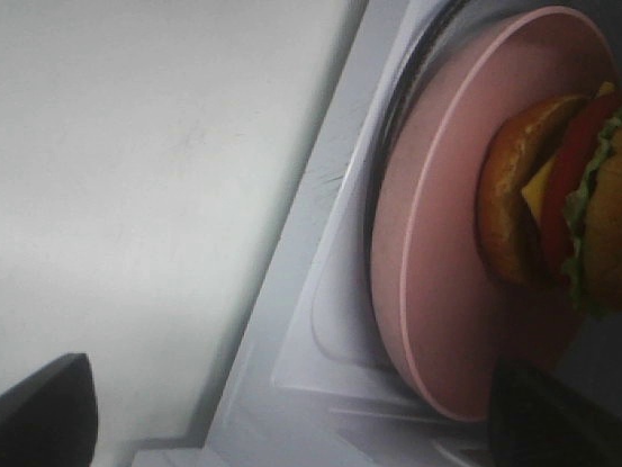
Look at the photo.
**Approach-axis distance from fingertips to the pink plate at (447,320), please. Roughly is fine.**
16 centimeters

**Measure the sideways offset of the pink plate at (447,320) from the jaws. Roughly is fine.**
right by 8 centimeters

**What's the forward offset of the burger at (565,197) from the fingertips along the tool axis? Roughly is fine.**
14 centimeters

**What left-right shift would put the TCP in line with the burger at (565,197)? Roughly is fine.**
right by 12 centimeters

